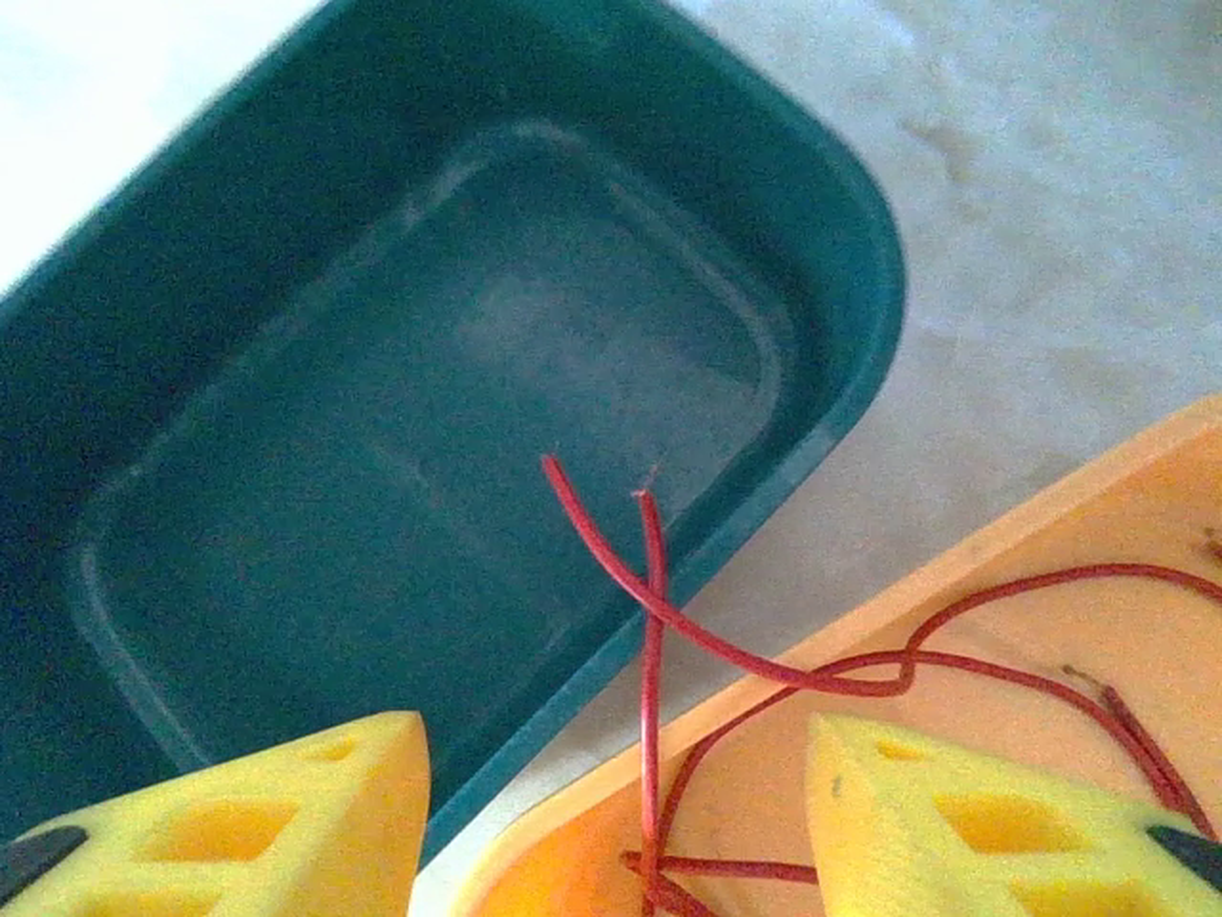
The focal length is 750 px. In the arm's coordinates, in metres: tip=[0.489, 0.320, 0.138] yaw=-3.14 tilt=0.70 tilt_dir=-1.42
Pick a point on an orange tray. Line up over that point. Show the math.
Orange tray: at (1142, 505)
Going straight down, the gripper lands at: (645, 716)
Error right in the image ≈ 0.128 m
Error up in the image ≈ 0.049 m
Image right, in the arm's axes = (cos(yaw), sin(yaw)) = (cos(-3.14), sin(-3.14)) = (-1.000, -0.002)
Image up, in the arm's axes = (-sin(yaw), cos(yaw)) = (0.002, -1.000)
Move = error right × image right + error up × image up = 0.128 × (-1.000, -0.002) + 0.049 × (0.002, -1.000) = (-0.128, -0.049) m
Target = tip + move = (0.489, 0.320) + (-0.128, -0.049) = (0.361, 0.271) m
Length of the move = √((-0.128)² + (-0.049)²) = 0.137 m
Lined up to begin with (within 0.02 m)? 0.137 ≥ 0.02, so no
